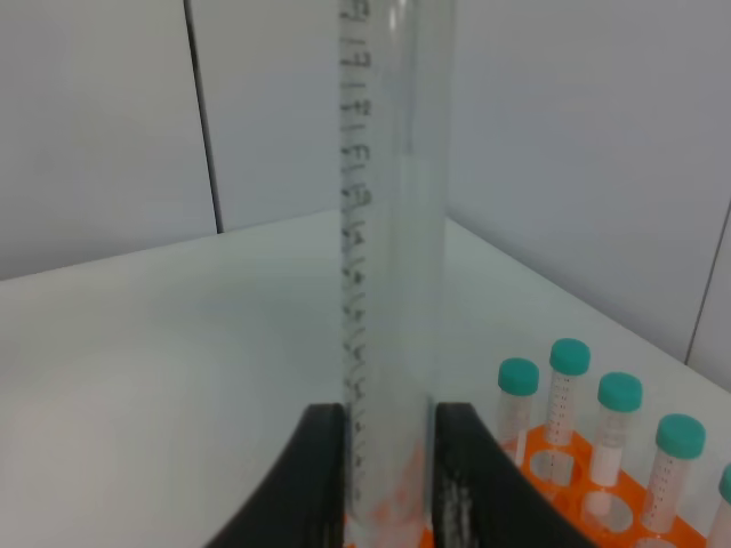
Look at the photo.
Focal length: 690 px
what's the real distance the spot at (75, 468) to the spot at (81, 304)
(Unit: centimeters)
22 cm
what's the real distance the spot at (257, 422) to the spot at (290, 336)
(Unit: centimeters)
11 cm
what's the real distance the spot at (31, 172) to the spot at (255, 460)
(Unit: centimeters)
38 cm
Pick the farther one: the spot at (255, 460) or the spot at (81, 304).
The spot at (81, 304)
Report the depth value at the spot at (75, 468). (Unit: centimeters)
47 cm
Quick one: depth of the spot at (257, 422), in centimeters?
52 cm
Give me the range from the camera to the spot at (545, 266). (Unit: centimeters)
75 cm
